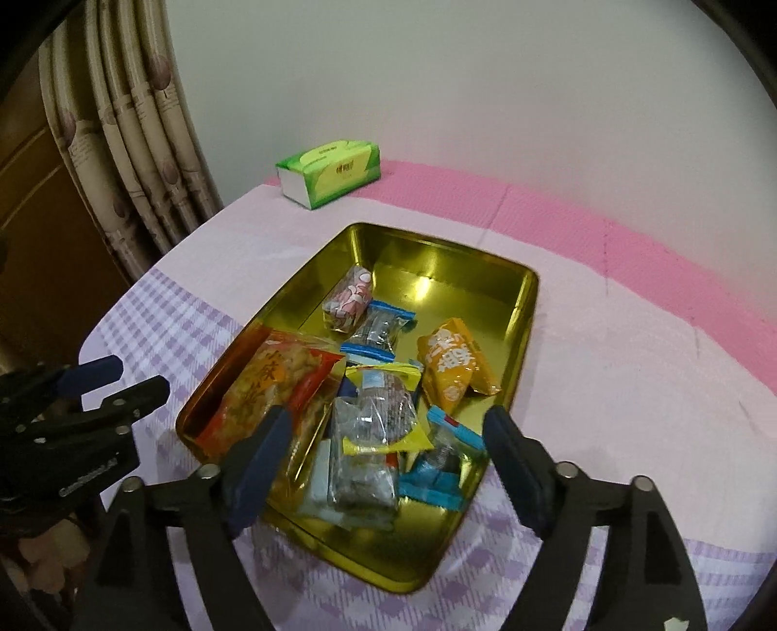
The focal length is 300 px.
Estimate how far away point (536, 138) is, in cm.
32.2
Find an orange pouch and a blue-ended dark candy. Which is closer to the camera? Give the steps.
Orange pouch: at (452, 364), depth ≈ 18.3 cm
Blue-ended dark candy: at (379, 330), depth ≈ 22.2 cm
Compare the depths: 18.3 < 22.2
Closer to the camera: orange pouch
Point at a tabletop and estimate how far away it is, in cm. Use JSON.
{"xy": [607, 389], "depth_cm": 19.3}
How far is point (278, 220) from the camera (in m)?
0.381
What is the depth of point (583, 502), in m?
0.051
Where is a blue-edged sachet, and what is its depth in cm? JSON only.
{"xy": [437, 476], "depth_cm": 15.2}
